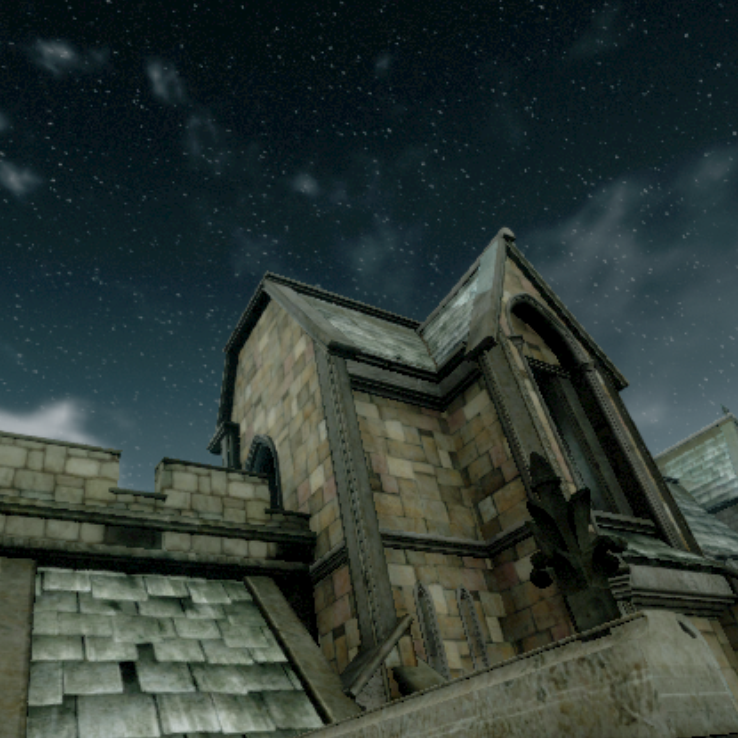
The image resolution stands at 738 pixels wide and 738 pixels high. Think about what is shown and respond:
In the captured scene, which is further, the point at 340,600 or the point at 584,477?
the point at 584,477

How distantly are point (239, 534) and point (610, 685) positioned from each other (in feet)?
29.2

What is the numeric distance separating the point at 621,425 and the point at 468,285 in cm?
547

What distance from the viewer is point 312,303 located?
1568 cm

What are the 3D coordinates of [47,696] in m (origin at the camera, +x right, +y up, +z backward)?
(-3.62, -3.67, -5.64)

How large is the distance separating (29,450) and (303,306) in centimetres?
711

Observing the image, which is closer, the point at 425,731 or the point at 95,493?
the point at 425,731

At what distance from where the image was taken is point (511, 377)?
11.8 m

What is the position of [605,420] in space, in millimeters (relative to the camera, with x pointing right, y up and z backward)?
(5133, -1225, -13196)

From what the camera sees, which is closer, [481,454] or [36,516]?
[36,516]

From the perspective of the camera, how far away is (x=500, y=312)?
43.0 feet

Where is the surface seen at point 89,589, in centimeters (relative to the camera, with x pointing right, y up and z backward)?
(-430, -339, -799)

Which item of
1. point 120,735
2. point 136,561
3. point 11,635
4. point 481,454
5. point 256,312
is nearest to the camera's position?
point 120,735

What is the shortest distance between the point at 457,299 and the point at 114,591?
11501 millimetres

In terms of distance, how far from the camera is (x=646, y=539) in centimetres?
1117

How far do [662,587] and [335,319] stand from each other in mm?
9032

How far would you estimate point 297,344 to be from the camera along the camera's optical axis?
14069 millimetres

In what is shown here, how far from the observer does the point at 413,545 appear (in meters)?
10.1

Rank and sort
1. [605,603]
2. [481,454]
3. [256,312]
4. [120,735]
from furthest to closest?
[256,312] > [481,454] > [120,735] > [605,603]

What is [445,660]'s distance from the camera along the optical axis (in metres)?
8.89

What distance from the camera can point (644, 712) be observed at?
209 cm

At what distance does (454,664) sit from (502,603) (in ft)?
6.10

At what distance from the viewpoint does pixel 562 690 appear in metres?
2.37
